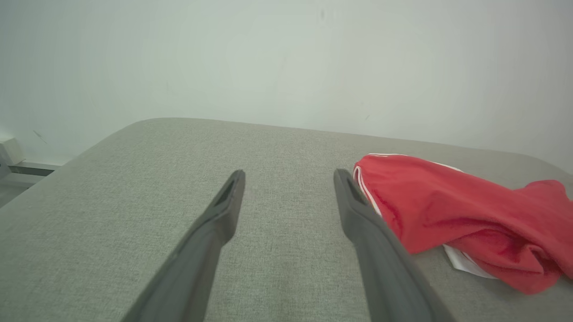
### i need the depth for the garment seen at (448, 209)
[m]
0.204 m

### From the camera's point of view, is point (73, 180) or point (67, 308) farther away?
point (73, 180)

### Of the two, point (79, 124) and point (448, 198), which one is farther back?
point (79, 124)

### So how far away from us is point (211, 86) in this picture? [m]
0.611 m

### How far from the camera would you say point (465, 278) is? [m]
0.208 m

